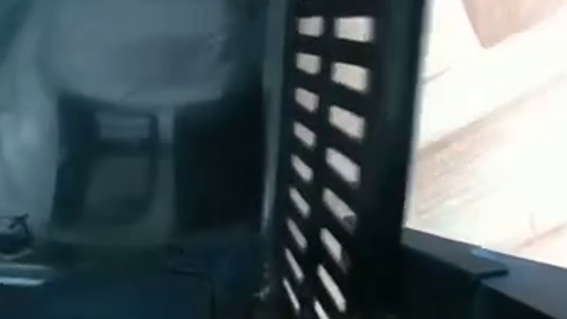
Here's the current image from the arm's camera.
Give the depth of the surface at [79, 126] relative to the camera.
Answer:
12.6cm.
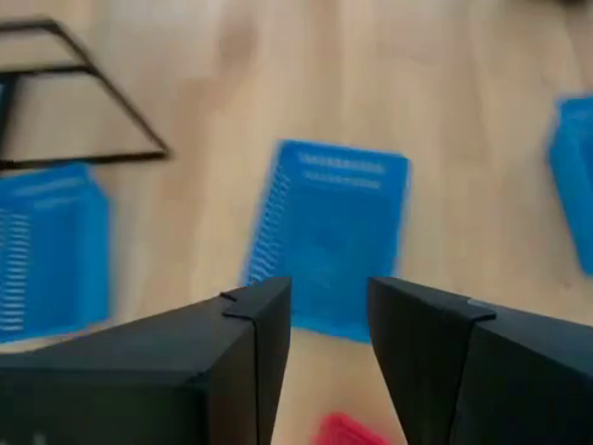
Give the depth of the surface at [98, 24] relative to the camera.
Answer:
52.1cm.
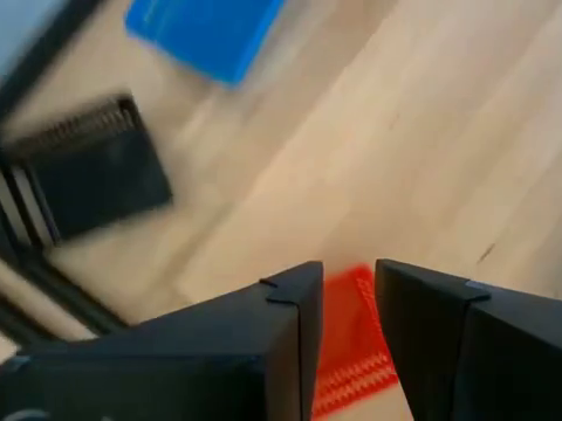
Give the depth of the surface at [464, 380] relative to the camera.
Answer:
6.2cm.
